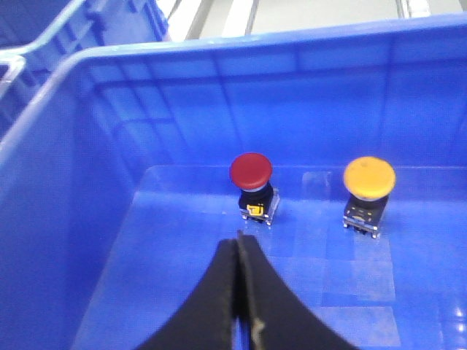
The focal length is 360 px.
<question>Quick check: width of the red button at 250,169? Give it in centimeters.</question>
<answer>3.6 cm</answer>
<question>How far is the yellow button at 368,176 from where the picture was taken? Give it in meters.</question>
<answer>I'd say 0.272 m.</answer>
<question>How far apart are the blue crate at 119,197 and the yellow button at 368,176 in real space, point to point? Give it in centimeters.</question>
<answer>25.0 cm</answer>
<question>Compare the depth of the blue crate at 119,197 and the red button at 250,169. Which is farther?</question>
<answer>The blue crate, I'd say.</answer>
